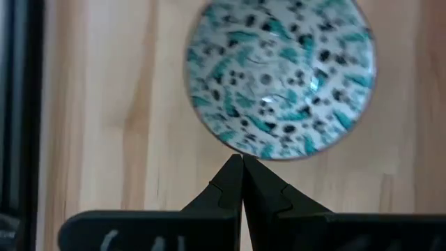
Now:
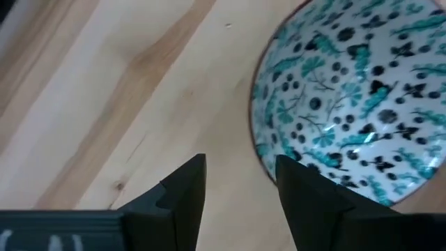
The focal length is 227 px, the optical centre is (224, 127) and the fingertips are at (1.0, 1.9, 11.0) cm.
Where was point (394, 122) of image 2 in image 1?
[329, 56]
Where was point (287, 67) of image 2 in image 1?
[224, 67]
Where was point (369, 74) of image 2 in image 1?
[290, 34]
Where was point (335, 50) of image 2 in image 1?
[252, 34]
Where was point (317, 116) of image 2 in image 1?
[273, 87]
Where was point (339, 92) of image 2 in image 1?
[278, 60]
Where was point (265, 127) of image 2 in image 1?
[230, 119]
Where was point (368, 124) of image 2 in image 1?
[314, 69]
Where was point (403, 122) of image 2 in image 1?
[335, 53]
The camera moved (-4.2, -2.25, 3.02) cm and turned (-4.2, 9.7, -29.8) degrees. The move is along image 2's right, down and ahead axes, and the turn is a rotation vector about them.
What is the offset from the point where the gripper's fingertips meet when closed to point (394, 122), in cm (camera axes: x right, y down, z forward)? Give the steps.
Match in image 1: (329, 56)
Lens distortion: small
With the camera's turn undone = (329, 56) rotated by (4.2, -9.7, 29.8) degrees = (312, 93)
Shift in x = 312 − 394 = -82 px
Pixels from centre = 312 − 224 = 88 px
Depth = (focal length × move right − pixels from centre × move ahead) / shift = (227 × (-4.2) − 88 × 3.02) / (-82) = (-953.4 − 265.76) / (-82) = -1219.16 / (-82) = 14.9 cm
Right of the camera = (x − centre x) × depth / focal length = (394 − 224) × 14.9 / 227 = 11.2 cm
Down from the camera = (y − centre y) × depth / focal length = (122 − 127) × 14.9 / 227 = -0.3 cm
Offset = (right, down, depth) − fingertips = (11.2, -0.3, 14.9) − (1.0, 1.9, 11.0) = (10.2, -2.2, 3.9) cm
If I closed now, would that point be between the fingertips? no
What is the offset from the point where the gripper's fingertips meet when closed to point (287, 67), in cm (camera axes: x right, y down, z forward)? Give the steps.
Match in image 1: (224, 67)
Lens distortion: small
With the camera's turn undone = (224, 67) rotated by (4.2, -9.7, 29.8) degrees = (222, 48)
Shift in x = 222 − 287 = -65 px
Pixels from centre = 222 − 224 = -2 px
Depth = (focal length × move right − pixels from centre × move ahead) / shift = (227 × (-4.2) − (-2) × 3.02) / (-65) = (-953.4 − (-6.04)) / (-65) = -947.36 / (-65) = 14.6 cm
Right of the camera = (x − centre x) × depth / focal length = (287 − 224) × 14.6 / 227 = 4.1 cm
Down from the camera = (y − centre y) × depth / focal length = (67 − 127) × 14.6 / 227 = -3.9 cm
Offset = (right, down, depth) − fingertips = (4.1, -3.9, 14.6) − (1.0, 1.9, 11.0) = (3.1, -5.8, 3.6) cm
If I closed now, would that point be between the fingertips? no
